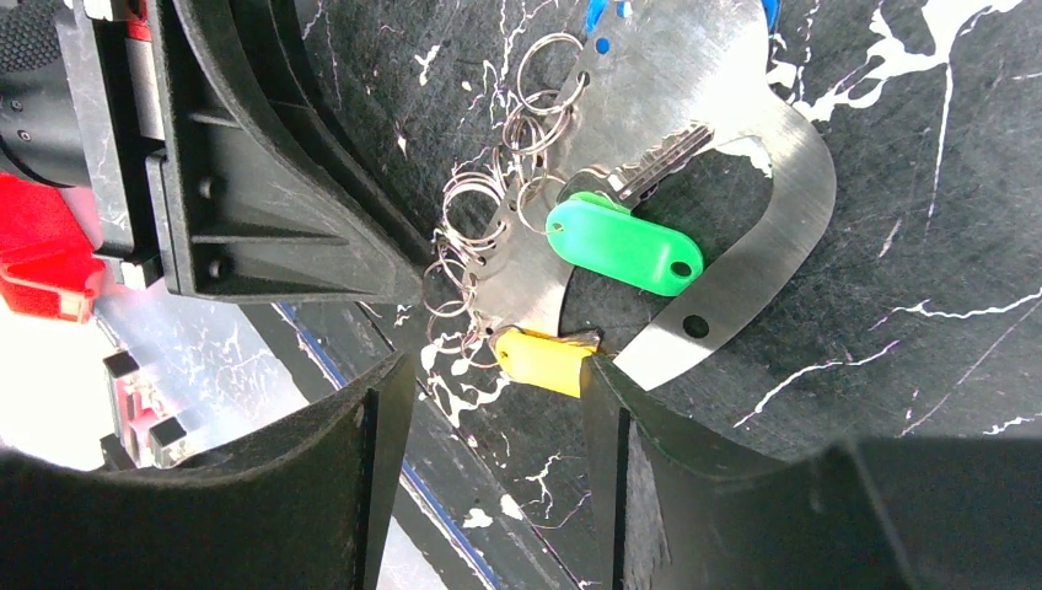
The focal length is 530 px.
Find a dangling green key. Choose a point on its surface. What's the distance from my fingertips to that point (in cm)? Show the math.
Where the fingertips would meet: at (493, 363), depth ≈ 14.9 cm
Dangling green key: at (610, 242), depth ≈ 16.0 cm
Forward = object depth - fingertip depth = 16.0 - 14.9 = 1.1 cm
Right of the fingertips ≈ 3.4 cm
Down from the fingertips ≈ -3.5 cm
Total distance = √(forward² + right² + down²) = √(1.1² + 3.4² + (-3.5)²) = 5.0 cm
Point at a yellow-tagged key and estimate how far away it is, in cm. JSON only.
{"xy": [541, 359], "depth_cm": 20.0}
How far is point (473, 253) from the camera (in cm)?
20.7
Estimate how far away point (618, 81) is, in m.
0.147
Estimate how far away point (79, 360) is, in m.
0.826
